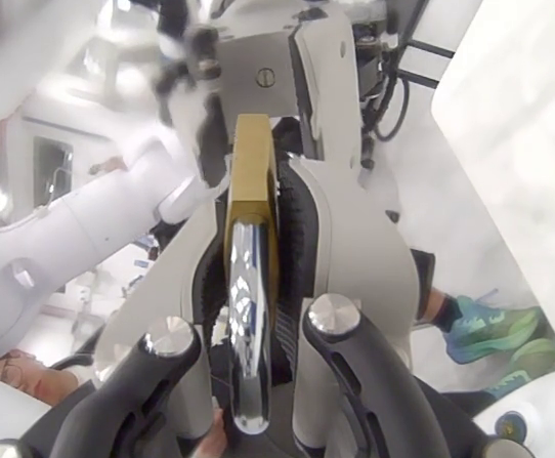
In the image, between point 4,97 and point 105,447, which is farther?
point 4,97

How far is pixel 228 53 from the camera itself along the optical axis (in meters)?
0.201

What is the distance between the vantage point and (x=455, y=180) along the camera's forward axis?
207.3 cm

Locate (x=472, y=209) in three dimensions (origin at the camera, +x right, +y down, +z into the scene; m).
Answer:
(0.734, -0.073, 1.897)

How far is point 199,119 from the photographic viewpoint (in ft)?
0.697

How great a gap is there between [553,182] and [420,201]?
2.030m

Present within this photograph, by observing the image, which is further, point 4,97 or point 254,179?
point 4,97

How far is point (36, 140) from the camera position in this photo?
511.5 centimetres

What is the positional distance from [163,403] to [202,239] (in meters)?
0.041

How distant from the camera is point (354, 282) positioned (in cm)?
10.6

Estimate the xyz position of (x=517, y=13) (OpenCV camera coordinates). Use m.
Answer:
(0.225, -0.202, 0.460)

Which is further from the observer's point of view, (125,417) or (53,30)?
(53,30)

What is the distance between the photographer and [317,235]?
0.109 meters

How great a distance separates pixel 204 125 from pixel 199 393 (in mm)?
150

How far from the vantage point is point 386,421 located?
7.4 cm

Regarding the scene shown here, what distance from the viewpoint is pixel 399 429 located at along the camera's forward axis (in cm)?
7.3

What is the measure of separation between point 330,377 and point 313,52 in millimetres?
141

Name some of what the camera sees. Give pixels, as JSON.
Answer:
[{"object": "chrome shackle", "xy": [246, 328]}]
